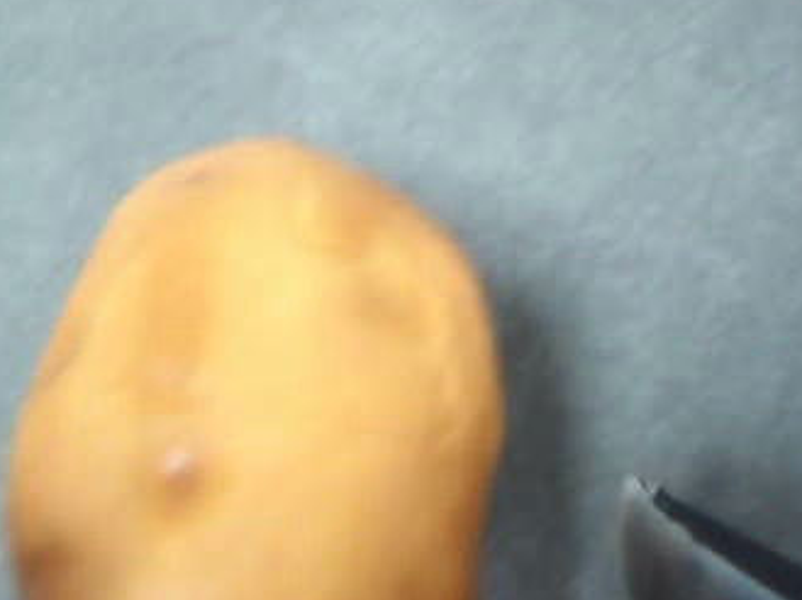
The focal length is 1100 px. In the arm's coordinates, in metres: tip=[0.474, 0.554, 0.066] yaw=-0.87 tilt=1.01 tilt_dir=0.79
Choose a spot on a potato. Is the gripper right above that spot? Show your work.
Potato: at (257, 481)
Where the gripper would land: (262, 506)
Gap right in the picture ~ 0.001 m
Gap up in the picture ~ -0.003 m
Picture right, in the arm's axes = (cos(yaw), sin(yaw)) = (cos(-0.87), sin(-0.87)) = (0.645, -0.764)
Picture up, in the arm's axes = (-sin(yaw), cos(yaw)) = (0.764, 0.645)
Move = gap right * picture right + gap up * picture up = 0.001 * (0.645, -0.764) + (-0.003) * (0.764, 0.645) = (-0.002, -0.003) m
New position = tip + move = (0.474, 0.554) + (-0.002, -0.003) = (0.472, 0.551) m
Length of the move = sqrt((-0.002)**2 + (-0.003)**2) = 0.004 m
Lined up (within 0.02 m)? 0.004 < 0.02, so yes
